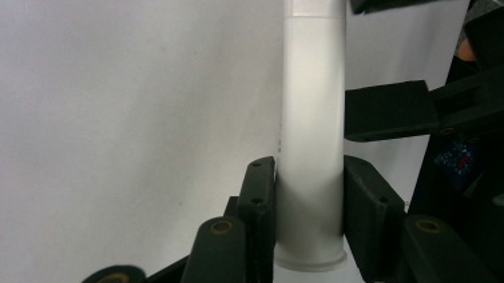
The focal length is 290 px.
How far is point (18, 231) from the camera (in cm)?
15.0
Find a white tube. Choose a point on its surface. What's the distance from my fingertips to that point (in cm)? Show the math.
Where the fingertips would meet: at (308, 179), depth ≈ 11.4 cm
White tube: at (309, 250), depth ≈ 8.1 cm
Forward = object depth - fingertip depth = 8.1 - 11.4 = -3.3 cm
Right of the fingertips ≈ -0.2 cm
Down from the fingertips ≈ 1.8 cm
Straight-line distance = √(forward² + right² + down²) = √((-3.3)² + (-0.2)² + 1.8²) = 3.8 cm
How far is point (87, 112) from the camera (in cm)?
16.1
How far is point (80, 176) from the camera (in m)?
0.16
